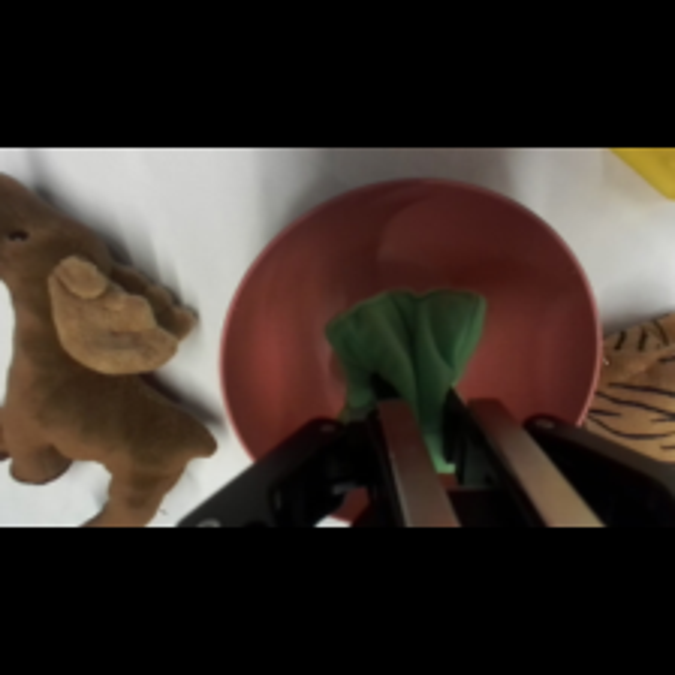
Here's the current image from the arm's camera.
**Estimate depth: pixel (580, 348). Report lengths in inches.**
approximately 6.8 inches

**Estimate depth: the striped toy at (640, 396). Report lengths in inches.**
approximately 7.3 inches

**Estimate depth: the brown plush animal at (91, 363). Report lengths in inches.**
approximately 6.5 inches

